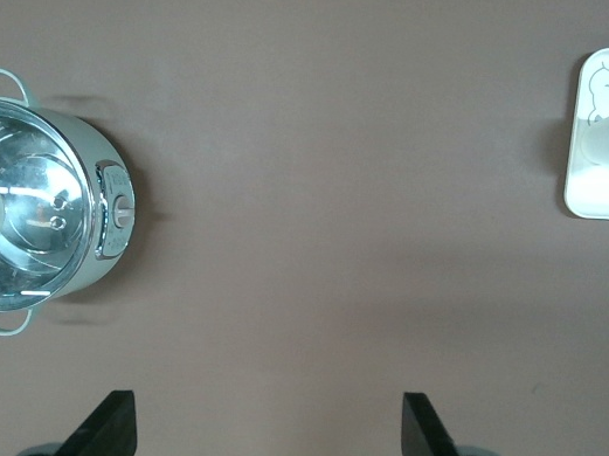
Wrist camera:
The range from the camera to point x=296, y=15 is 611 millimeters.
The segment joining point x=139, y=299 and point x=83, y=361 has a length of 132 millimeters.
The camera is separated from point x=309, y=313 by 647 millimeters.
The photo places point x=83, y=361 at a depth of 660 millimeters.
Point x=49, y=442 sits 673 millimeters from the camera.
